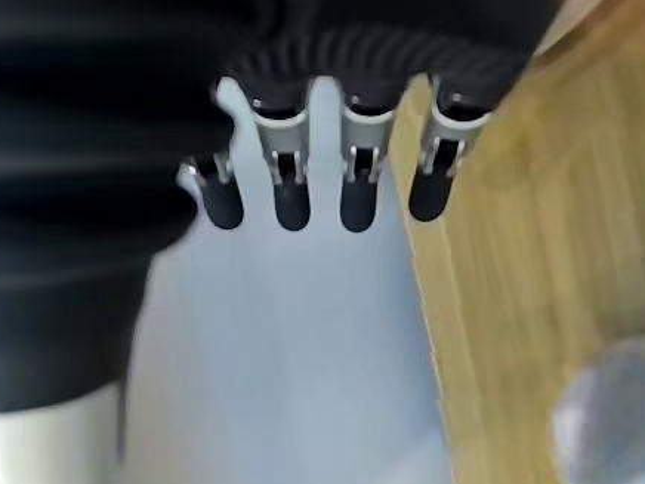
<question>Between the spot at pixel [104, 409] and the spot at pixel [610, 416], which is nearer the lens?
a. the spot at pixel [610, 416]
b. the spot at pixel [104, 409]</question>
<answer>b</answer>
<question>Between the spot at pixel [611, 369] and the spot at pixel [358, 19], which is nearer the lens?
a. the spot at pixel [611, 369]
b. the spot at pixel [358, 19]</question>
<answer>b</answer>
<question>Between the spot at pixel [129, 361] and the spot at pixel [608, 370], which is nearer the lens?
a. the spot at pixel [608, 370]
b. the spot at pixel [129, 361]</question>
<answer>b</answer>
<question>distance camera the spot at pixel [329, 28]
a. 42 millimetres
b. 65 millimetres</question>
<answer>b</answer>
